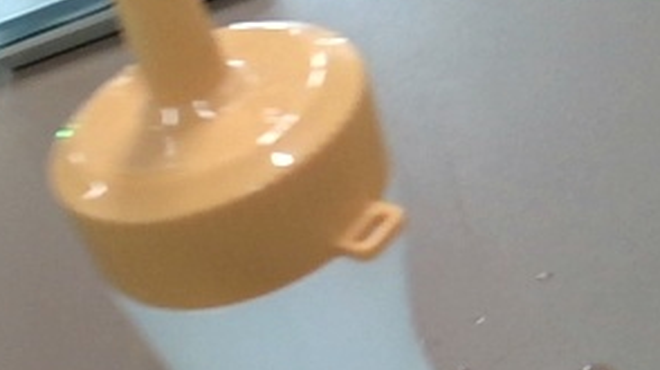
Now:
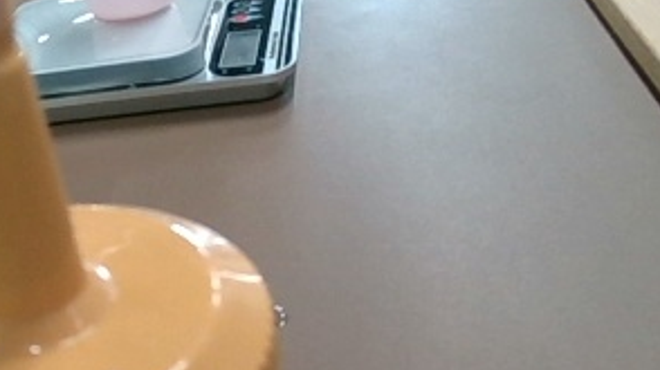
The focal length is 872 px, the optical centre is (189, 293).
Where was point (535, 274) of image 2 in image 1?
[537, 65]
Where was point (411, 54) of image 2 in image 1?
out of view
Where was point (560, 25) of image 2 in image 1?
out of view
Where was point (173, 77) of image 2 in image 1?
out of view
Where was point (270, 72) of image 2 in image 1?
out of view
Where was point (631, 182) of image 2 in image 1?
out of view
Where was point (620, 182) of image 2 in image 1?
out of view
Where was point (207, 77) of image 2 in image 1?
out of view
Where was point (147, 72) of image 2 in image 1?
out of view
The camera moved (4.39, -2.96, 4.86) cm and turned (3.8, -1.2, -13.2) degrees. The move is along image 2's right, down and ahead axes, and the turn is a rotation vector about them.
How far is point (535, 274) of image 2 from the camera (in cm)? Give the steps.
Same point in image 1: (537, 65)
Lens distortion: small
Corrected for the turn = (537, 65) rotated by (-3.8, 1.2, 13.2) degrees = (590, 210)
Parallax in y = 210 − 274 = -64 px
Pixels from centre = 210 − 293 = -83 px
Depth = (focal length × move down − pixels from centre × move ahead) ÷ parallax = (872 × (-2.96) − (-83) × 4.86) ÷ (-64) = (-2581.12 − (-403.38)) ÷ (-64) = -2177.74 ÷ (-64) = 34.0 cm
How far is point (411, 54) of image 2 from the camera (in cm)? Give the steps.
Same point in image 1: out of view, so can't triangulate
Depth ≈ 51.7 cm
